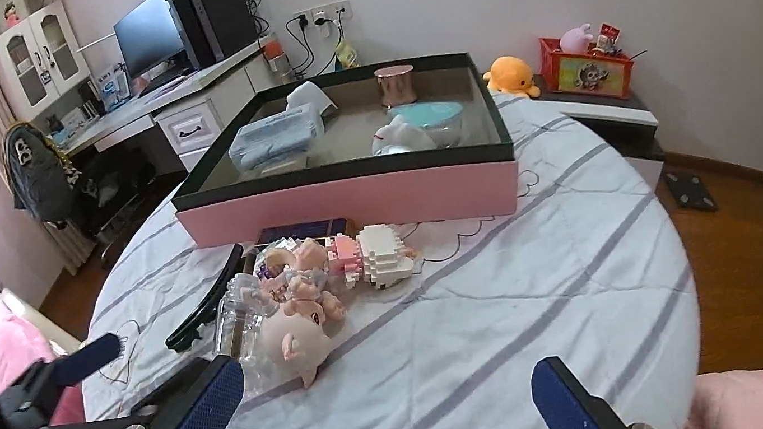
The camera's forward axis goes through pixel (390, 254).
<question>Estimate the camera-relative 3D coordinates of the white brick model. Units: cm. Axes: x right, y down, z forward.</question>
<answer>(0.0, -0.3, 21.1)</answer>
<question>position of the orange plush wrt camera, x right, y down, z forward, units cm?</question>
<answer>(41.3, -60.5, 94.5)</answer>
